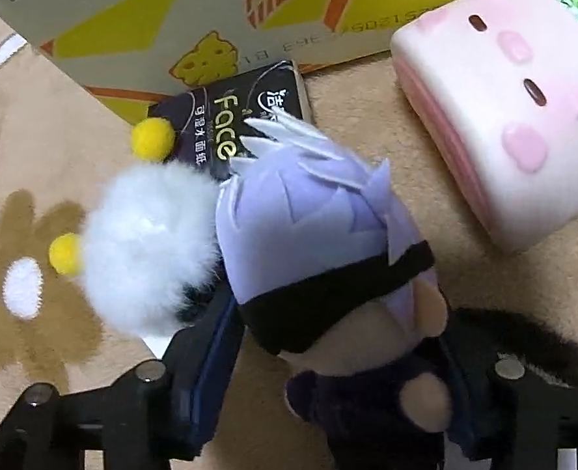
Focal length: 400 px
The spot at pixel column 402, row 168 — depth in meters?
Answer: 0.138 m
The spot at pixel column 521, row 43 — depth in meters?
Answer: 0.080 m
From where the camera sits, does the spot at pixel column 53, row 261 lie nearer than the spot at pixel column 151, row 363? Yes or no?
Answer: No
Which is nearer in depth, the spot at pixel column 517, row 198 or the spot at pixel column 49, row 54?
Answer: The spot at pixel column 517, row 198
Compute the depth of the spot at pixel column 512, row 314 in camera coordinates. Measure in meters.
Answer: 0.117 m
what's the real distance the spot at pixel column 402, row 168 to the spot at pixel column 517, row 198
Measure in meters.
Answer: 0.056 m
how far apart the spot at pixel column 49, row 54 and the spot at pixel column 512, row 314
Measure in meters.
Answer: 0.181 m
